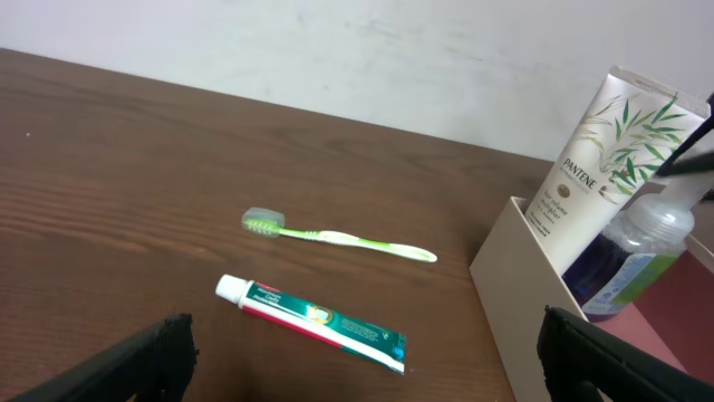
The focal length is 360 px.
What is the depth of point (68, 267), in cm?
26.1
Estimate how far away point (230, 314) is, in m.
0.26
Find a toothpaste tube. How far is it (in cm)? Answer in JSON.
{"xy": [314, 322], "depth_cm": 25.7}
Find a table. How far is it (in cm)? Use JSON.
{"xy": [324, 374], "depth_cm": 24.3}
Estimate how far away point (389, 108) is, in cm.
59.2
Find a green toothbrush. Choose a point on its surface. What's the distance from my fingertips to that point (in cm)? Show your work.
Where the fingertips would meet: pixel (356, 330), depth ≈ 9.5 cm
Green toothbrush: pixel (335, 237), depth ≈ 34.8 cm
Forward = object depth − fingertip depth = 34.8 − 9.5 = 25.3 cm
Right of the fingertips ≈ -2.3 cm
Down from the fingertips ≈ 0.0 cm
Straight-line distance = √(forward² + right² + down²) = √(25.3² + (-2.3)² + 0.0²) = 25.4 cm
